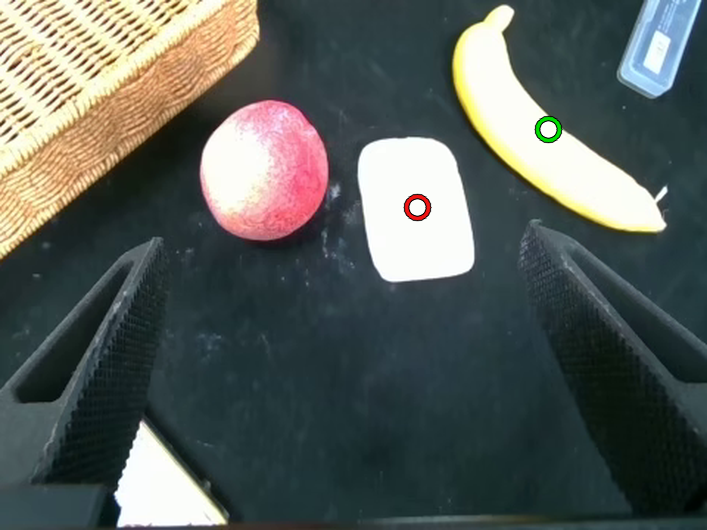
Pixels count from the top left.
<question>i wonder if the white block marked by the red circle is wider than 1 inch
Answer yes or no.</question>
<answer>yes</answer>
